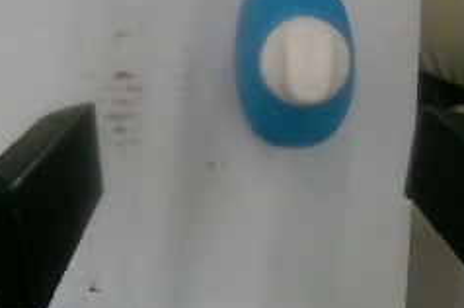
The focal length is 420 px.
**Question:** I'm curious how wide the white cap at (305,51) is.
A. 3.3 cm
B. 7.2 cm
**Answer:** A.

